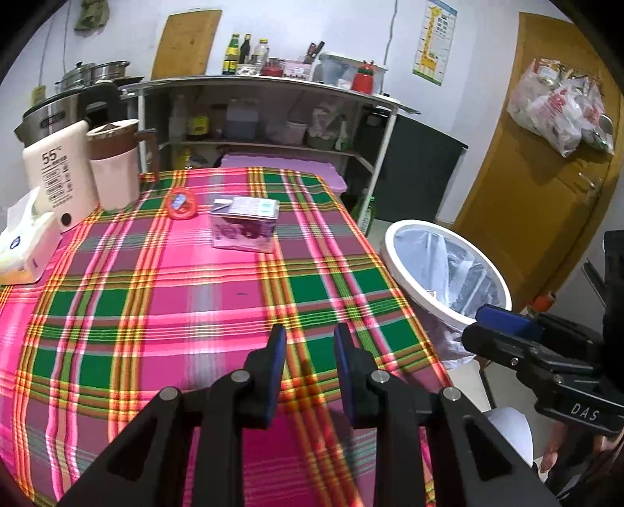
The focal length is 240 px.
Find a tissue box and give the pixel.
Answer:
(23, 250)

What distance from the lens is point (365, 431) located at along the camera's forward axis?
5.73 inches

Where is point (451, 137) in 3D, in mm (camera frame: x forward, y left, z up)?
(1085, -850, 774)

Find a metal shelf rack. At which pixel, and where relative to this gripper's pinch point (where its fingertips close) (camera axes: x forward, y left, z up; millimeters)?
[273,82], offset (546, 127, 712)

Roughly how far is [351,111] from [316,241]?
114.6 centimetres

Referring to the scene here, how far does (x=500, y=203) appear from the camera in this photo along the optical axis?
1.08m

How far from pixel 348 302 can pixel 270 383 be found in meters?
0.17

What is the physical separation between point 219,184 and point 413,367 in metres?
0.40

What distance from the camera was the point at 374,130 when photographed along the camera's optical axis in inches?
42.02

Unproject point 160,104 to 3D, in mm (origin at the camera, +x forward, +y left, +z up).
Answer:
(752, 680, 751)

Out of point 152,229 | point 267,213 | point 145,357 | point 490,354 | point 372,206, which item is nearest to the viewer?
point 490,354

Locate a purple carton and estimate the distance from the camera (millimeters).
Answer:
[245, 224], 241 millimeters

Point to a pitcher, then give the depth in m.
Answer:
[113,164], 0.230 m

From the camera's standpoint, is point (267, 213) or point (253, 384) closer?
point (253, 384)

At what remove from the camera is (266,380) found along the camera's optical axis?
0.260 feet

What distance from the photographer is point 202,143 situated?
3.156ft

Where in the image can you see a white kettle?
(59, 176)

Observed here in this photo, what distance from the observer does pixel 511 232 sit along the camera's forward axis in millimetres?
1009

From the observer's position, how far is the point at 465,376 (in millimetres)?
719

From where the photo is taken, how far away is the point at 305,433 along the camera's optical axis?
0.459 feet

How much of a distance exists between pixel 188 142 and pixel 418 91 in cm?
132.9

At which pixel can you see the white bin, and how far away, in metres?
[419, 224], 0.402 metres

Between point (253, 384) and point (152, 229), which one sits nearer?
point (253, 384)
